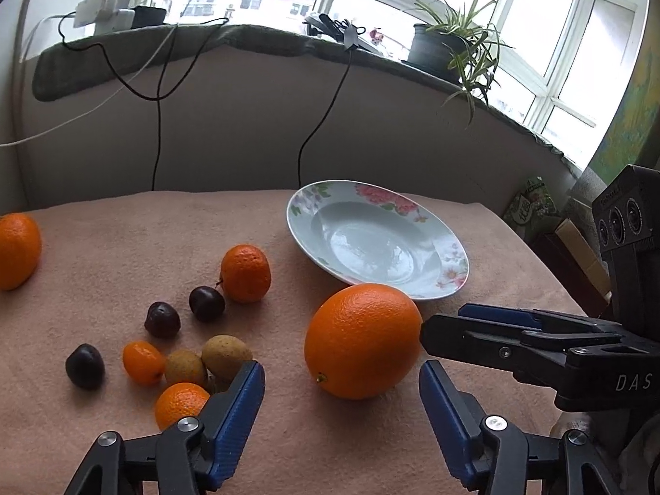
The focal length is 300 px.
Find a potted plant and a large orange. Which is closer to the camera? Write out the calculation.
Potted plant: at (464, 66), depth ≈ 35.3 cm
Large orange: at (362, 345), depth ≈ 14.4 cm
Comparison: 14.4 < 35.3
Answer: large orange
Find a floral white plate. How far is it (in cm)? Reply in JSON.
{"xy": [365, 234], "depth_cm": 30.4}
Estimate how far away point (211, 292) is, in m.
0.183
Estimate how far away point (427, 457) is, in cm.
15.6
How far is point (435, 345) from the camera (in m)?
0.122
